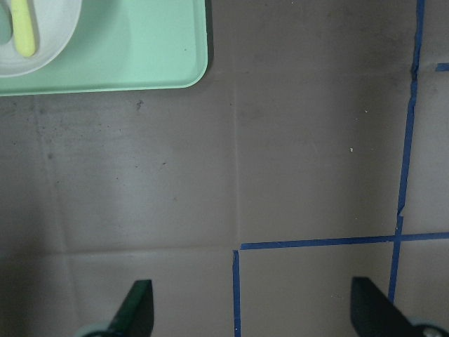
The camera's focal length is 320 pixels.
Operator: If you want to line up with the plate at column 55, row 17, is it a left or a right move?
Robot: left
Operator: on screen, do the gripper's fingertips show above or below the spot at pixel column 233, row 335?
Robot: Above.
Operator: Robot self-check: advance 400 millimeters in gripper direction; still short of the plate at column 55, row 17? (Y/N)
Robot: N.
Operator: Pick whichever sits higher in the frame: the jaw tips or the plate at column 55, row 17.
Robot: The plate at column 55, row 17.
